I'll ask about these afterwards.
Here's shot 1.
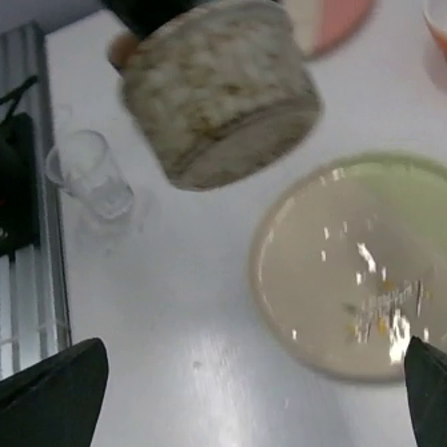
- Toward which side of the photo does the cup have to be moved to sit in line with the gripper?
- right
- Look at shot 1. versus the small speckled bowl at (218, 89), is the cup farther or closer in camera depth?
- farther
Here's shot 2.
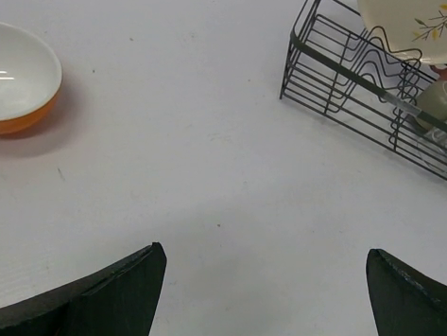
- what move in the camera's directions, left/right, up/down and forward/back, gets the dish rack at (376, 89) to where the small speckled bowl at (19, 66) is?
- 365 mm to the left; 7 mm up; 49 mm back
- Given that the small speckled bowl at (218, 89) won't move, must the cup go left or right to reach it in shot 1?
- right
